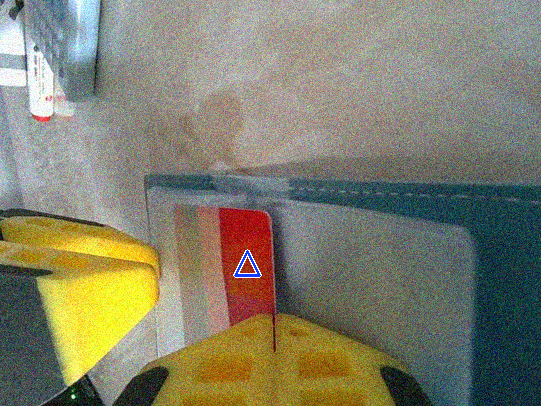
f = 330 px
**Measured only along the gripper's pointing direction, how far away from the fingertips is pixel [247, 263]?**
Approx. 0.014 metres

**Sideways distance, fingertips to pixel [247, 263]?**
Left by 0.008 metres

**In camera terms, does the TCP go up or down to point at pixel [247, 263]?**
Up

